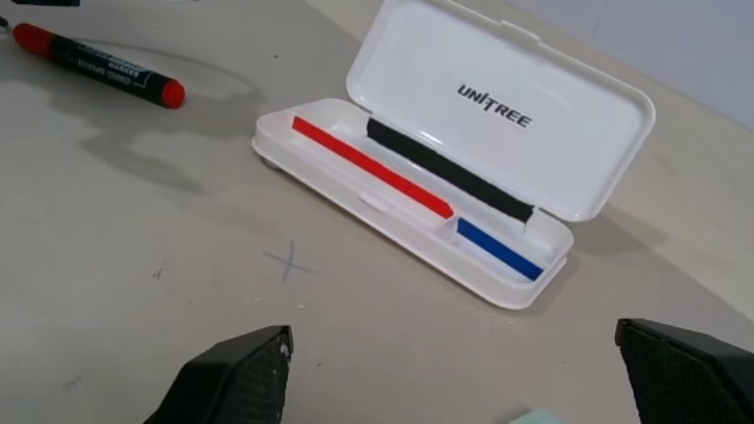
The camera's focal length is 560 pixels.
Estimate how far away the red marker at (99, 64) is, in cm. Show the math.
Real span ≈ 12.4 cm
Endpoints: (11, 30), (185, 99)
Apparent span = √((185 - 11)² + (99 - 30)²) = 187 px
Depth = focal length · real span / apparent span = 560 · 12.4 / 187 = 37.1 cm
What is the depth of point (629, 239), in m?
0.388
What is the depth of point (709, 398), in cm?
7.3
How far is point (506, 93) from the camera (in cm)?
37.3
